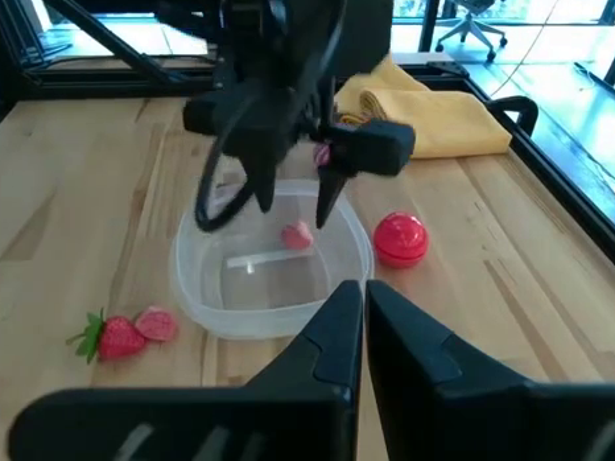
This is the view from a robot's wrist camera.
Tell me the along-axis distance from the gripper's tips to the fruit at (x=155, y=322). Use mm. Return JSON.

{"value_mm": 207}

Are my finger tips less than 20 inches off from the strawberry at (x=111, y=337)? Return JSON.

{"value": true}

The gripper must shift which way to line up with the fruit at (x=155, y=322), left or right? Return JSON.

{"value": "left"}

